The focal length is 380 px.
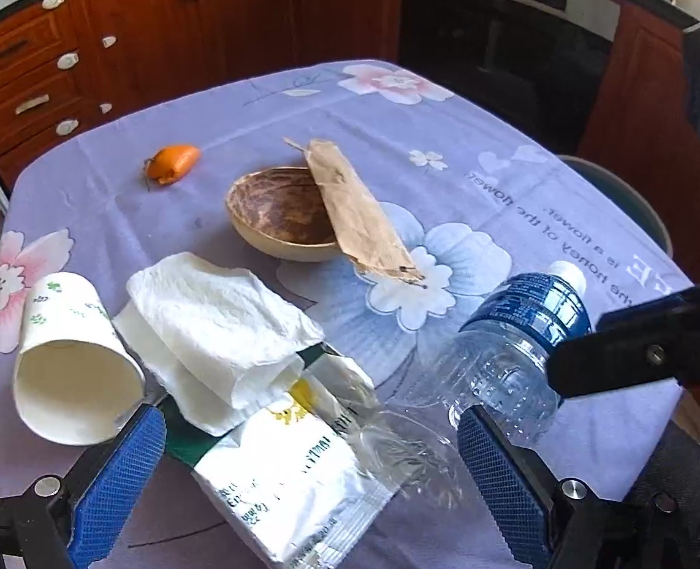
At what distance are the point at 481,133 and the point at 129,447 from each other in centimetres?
43.9

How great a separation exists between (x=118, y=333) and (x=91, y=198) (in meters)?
0.182

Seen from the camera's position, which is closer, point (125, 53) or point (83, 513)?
point (83, 513)

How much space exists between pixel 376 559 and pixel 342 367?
9.8 cm

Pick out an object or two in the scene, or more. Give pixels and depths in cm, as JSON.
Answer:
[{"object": "white wrapper", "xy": [301, 486], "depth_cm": 14.6}, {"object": "brown paper sleeve", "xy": [357, 210], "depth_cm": 22.3}, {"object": "wooden bowl", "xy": [283, 216], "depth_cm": 26.9}]

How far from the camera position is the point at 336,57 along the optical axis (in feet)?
3.950

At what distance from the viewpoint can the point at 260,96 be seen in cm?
43.3

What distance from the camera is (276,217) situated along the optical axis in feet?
0.873

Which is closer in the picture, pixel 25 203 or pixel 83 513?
pixel 83 513

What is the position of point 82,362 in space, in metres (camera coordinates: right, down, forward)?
(-0.131, 0.037, 0.149)

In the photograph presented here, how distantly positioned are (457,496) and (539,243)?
208 mm

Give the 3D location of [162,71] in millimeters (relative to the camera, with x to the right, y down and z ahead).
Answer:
(-614, -747, 1026)

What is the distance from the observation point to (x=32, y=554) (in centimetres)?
3.5

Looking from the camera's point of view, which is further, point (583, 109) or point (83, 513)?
point (583, 109)

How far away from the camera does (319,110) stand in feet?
1.334

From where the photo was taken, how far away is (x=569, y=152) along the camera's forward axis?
2.382 ft

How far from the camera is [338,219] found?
8.45 inches

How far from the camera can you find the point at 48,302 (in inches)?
5.61
